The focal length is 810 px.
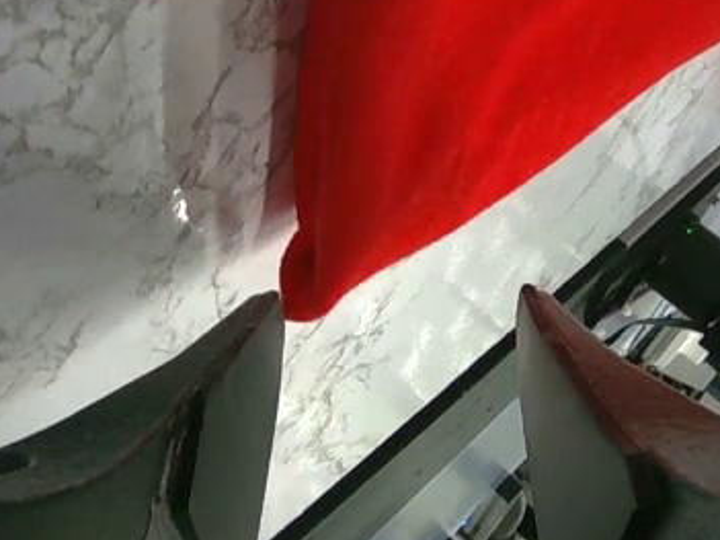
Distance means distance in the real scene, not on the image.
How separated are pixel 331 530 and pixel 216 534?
32.8 cm

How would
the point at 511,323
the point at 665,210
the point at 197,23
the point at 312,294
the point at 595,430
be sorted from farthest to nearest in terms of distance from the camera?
the point at 665,210 > the point at 511,323 > the point at 312,294 > the point at 197,23 > the point at 595,430

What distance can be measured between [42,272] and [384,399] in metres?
0.222

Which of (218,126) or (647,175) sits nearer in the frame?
(218,126)

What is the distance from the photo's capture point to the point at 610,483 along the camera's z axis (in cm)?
8.2

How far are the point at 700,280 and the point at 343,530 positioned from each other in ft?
1.039

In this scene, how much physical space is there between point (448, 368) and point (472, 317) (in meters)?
0.041

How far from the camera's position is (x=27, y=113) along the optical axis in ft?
0.332

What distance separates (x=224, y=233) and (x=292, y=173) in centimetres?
1.7

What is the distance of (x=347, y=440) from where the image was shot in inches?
12.99

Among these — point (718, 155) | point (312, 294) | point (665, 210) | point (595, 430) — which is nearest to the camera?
point (595, 430)

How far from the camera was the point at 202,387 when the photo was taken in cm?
9.9

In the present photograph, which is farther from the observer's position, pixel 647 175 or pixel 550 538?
pixel 647 175

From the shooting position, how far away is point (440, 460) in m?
0.518

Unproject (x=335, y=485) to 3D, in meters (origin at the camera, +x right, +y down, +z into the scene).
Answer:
(-0.011, 0.103, 0.397)

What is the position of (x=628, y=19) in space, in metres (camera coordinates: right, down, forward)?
(0.058, -0.054, 0.167)

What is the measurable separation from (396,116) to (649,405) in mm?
58

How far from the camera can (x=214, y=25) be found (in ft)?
0.373

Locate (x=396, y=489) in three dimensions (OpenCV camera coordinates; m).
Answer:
(0.022, 0.125, 0.472)

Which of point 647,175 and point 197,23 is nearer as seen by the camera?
point 197,23

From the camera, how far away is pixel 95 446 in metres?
0.081

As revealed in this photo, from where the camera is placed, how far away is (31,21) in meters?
0.092

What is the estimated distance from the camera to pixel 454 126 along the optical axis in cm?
13.8
